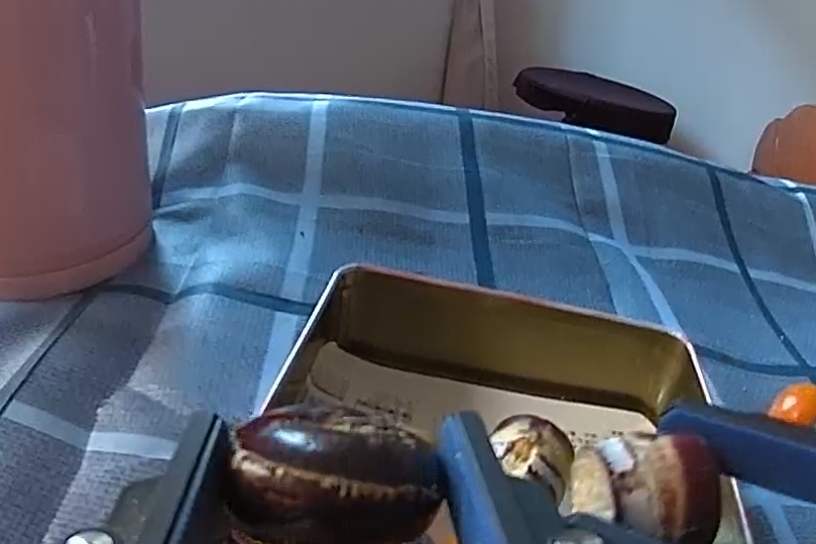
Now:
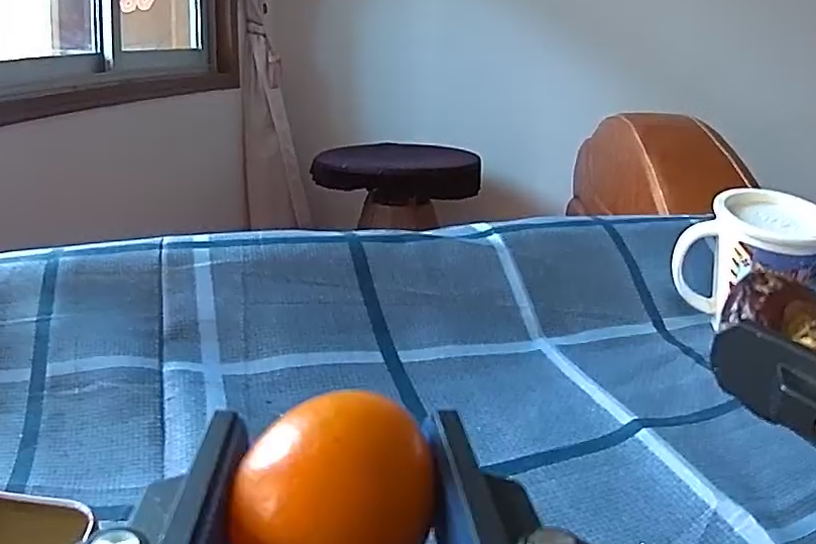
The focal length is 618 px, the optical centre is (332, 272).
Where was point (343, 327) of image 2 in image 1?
[711, 237]
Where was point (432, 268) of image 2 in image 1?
[762, 208]
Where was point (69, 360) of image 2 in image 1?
[506, 213]
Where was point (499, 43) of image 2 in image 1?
[708, 5]
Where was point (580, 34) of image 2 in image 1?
[785, 16]
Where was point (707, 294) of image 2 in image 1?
out of view
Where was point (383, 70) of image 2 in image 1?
[593, 3]
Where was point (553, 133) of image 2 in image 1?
[742, 104]
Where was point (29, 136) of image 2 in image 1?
out of view
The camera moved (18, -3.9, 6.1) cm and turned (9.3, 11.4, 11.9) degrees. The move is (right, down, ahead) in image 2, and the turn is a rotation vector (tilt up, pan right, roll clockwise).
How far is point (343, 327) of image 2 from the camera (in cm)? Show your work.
Same point in image 1: (711, 237)
Lens distortion: too large to triangulate
Depth by eye ~ 37.3 cm
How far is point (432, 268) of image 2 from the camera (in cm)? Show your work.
Same point in image 1: (762, 208)
Lens distortion: too large to triangulate
Depth by eye ~ 41.3 cm
